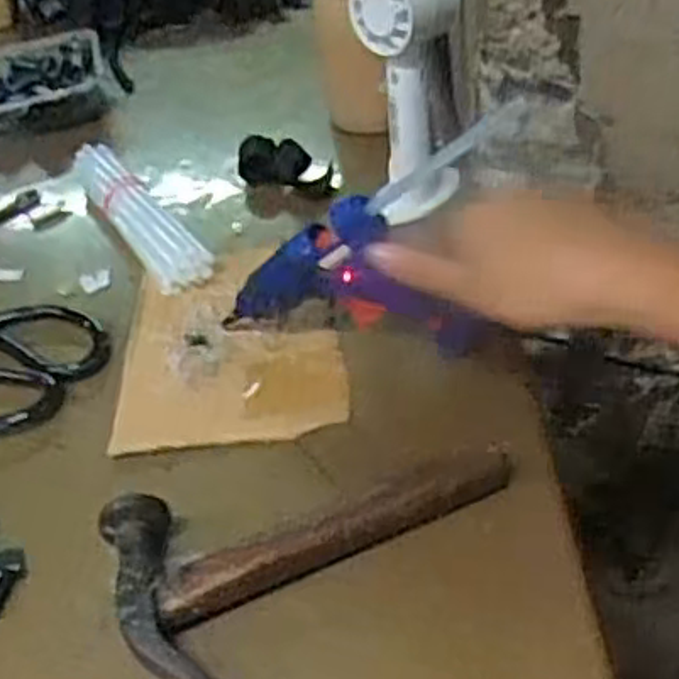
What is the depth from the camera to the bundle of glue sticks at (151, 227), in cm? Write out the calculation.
Edges: (78, 150), (201, 284)
True size parallel to the image plane ≈ 12.4 cm
Size in the image = √((201 - 78)² + (284 - 150)²) = 182 px
Focal length ≈ 970 px
Depth = focal length · true size / size in the image = 970 · 12.4 / 182 = 66.1 cm
